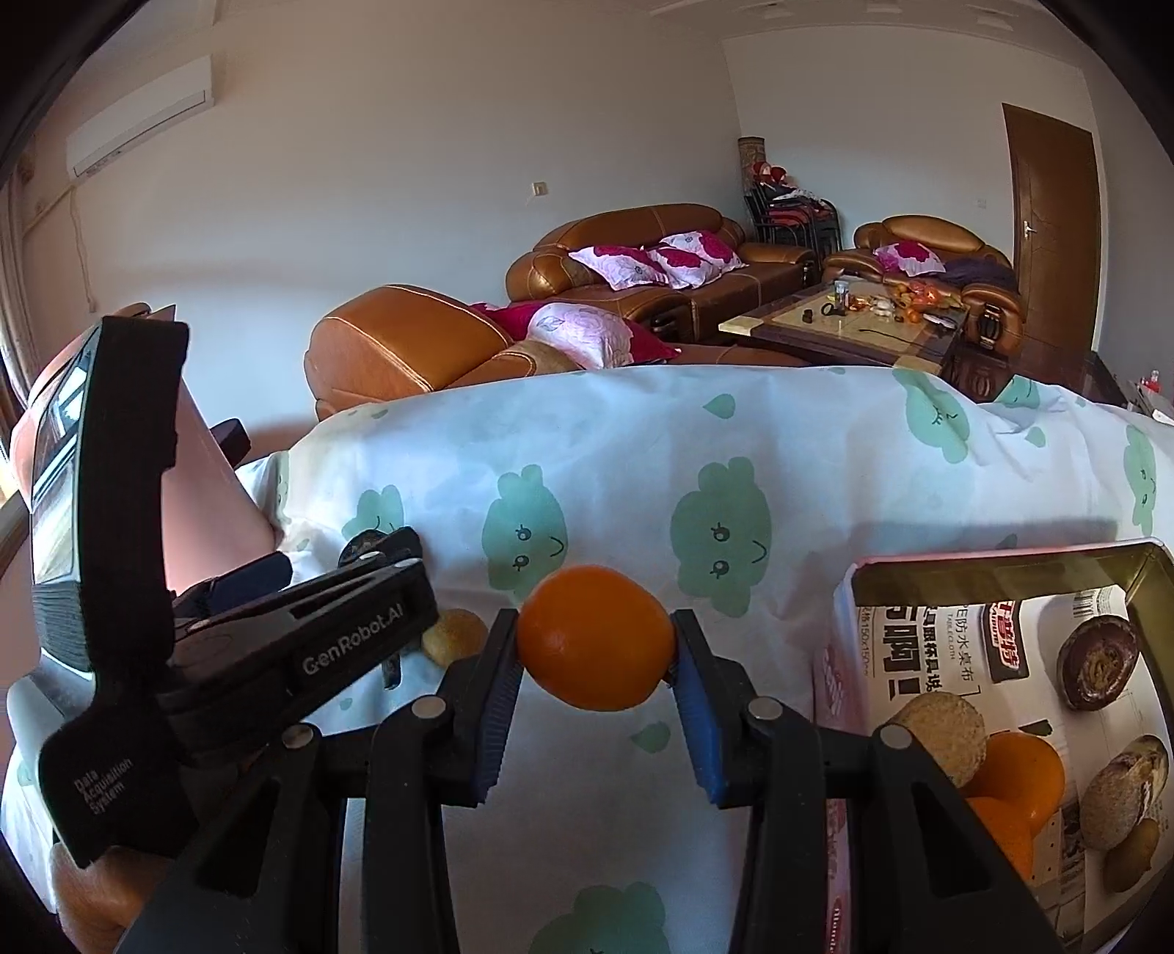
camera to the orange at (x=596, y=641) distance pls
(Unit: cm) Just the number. 9.8
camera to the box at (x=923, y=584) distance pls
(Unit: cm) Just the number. 12.7
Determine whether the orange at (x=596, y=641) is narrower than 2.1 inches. Yes.
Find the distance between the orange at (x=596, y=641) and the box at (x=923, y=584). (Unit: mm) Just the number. 120
